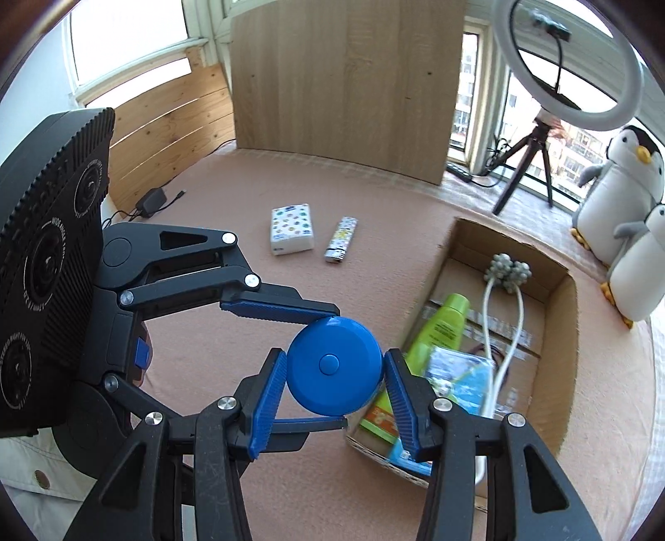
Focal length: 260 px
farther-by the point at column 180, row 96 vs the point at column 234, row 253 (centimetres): 33
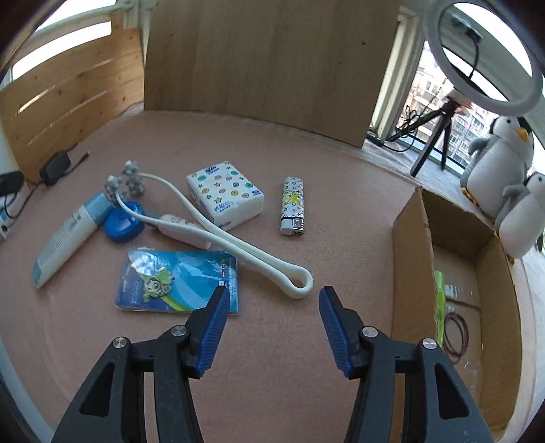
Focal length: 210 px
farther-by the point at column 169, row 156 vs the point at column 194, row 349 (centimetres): 21
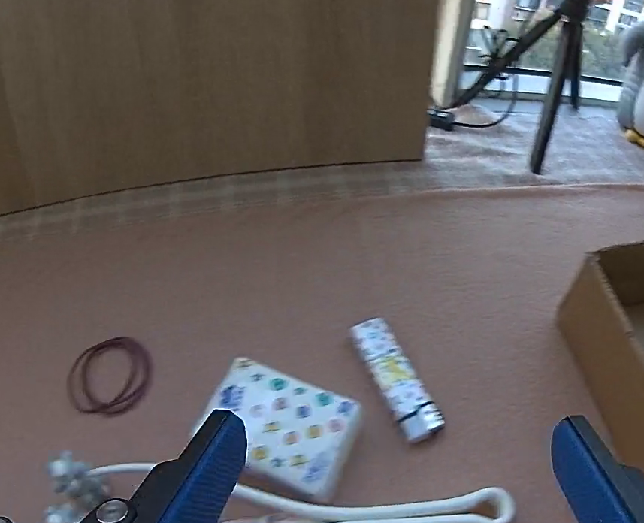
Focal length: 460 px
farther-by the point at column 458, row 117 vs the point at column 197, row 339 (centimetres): 18
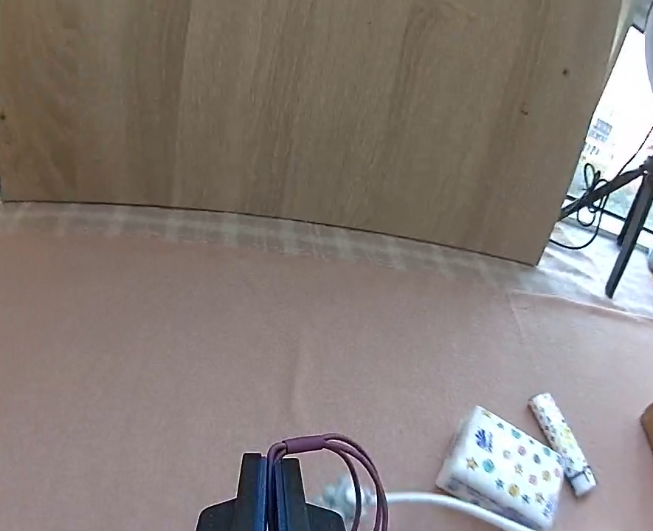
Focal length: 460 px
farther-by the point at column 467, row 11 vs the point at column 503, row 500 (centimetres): 12
